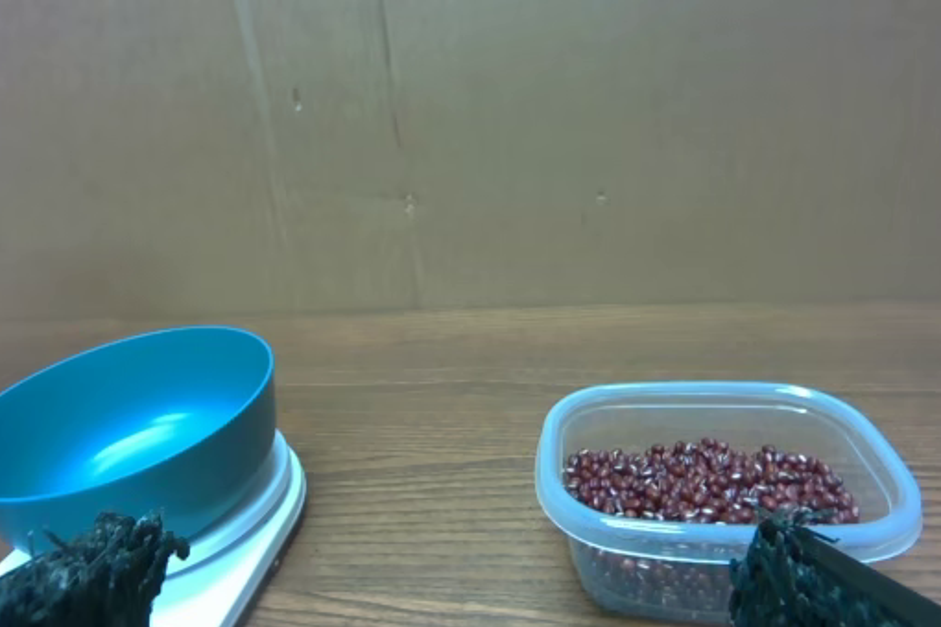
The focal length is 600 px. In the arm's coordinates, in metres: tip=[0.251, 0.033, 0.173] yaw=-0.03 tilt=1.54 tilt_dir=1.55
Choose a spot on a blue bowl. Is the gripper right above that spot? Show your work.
Blue bowl: at (128, 432)
Spot straight below the gripper: below the image
Error right in the image ≈ -0.237 m
Error up in the image ≈ 0.253 m
Image right, in the arm's axes = (cos(yaw), sin(yaw)) = (cos(-0.03), sin(-0.03)) = (1.000, -0.030)
Image up, in the arm's axes = (-sin(yaw), cos(yaw)) = (0.030, 1.000)
Move = error right × image right + error up × image up = -0.237 × (1.000, -0.030) + 0.253 × (0.030, 1.000) = (-0.229, 0.260) m
New position = tip + move = (0.251, 0.033) + (-0.229, 0.260) = (0.022, 0.293) m
Distance to move = √((-0.229)² + 0.260²) = 0.346 m
Lined up (within 0.02 m)? 0.346 ≥ 0.02, so no
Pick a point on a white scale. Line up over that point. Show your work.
White scale: at (214, 579)
Spot straight below the gripper: below the image
Error right in the image ≈ -0.143 m
Error up in the image ≈ 0.148 m
Image right, in the arm's axes = (cos(yaw), sin(yaw)) = (cos(-0.03), sin(-0.03)) = (1.000, -0.030)
Image up, in the arm's axes = (-sin(yaw), cos(yaw)) = (0.030, 1.000)
Move = error right × image right + error up × image up = -0.143 × (1.000, -0.030) + 0.148 × (0.030, 1.000) = (-0.139, 0.152) m
New position = tip + move = (0.251, 0.033) + (-0.139, 0.152) = (0.112, 0.185) m
Distance to move = √((-0.139)² + 0.152²) = 0.206 m
Lined up to begin with (within 0.02 m)? 0.206 ≥ 0.02, so no
